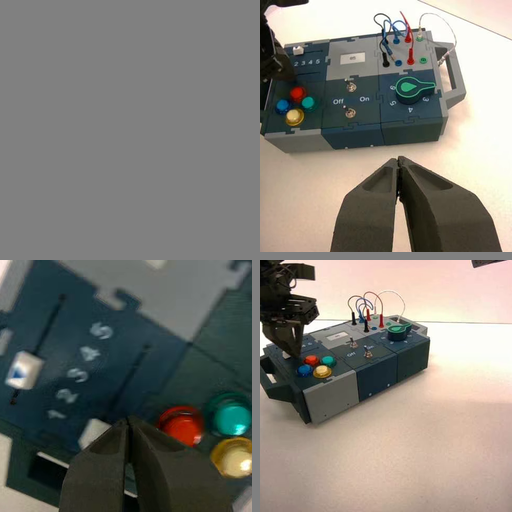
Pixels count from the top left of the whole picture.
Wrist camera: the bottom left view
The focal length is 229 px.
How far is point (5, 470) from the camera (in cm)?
15.9
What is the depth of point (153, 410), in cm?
14.8
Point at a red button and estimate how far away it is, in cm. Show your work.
Location: (182, 424)
Endpoints: (164, 412), (202, 433)
Size in the image = √((202 - 164)² + (433 - 412)²) = 43 px
Real size ≈ 2.8 cm
Distance from the camera = focal length × real size / size in the image = 229 × 2.8 / 43 = 14.9 cm
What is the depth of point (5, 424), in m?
0.15
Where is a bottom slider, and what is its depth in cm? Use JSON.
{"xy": [92, 432], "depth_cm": 14.3}
